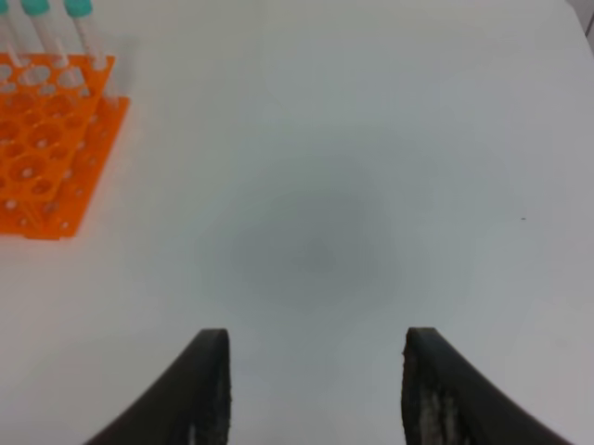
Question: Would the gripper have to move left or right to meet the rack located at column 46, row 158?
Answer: Left

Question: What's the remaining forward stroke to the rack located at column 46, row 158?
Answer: 328 mm

